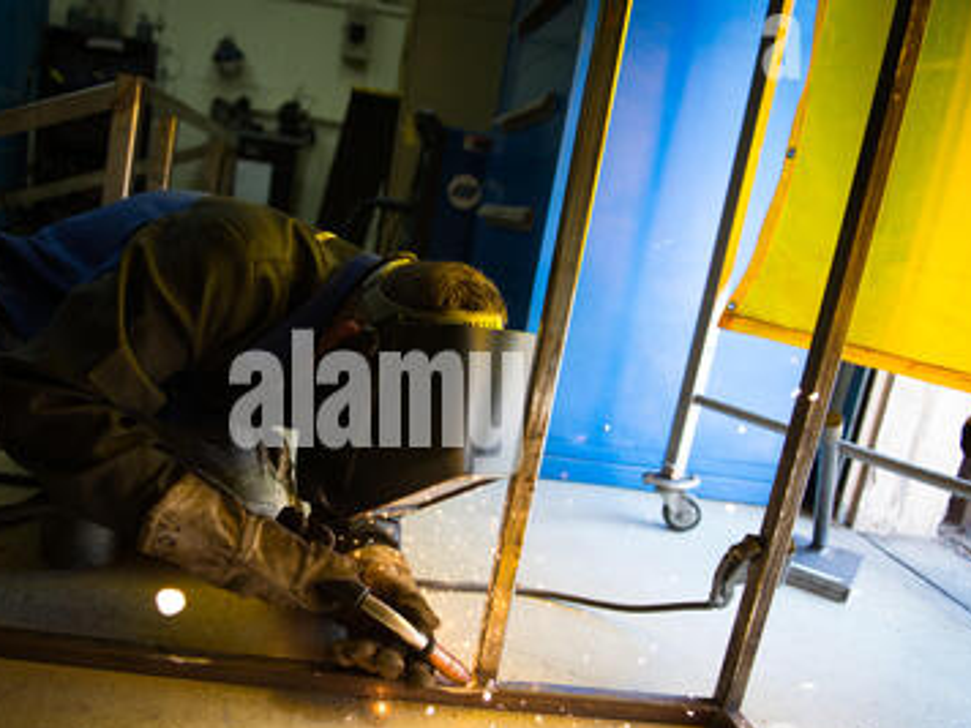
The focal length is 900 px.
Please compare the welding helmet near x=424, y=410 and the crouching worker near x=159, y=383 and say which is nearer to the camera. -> The welding helmet
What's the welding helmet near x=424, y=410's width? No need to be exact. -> 0.3 meters
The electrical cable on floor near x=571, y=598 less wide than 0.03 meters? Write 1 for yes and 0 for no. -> 1
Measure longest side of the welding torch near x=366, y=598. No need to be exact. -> 0.3 meters
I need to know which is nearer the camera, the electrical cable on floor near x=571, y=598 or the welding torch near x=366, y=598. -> The welding torch
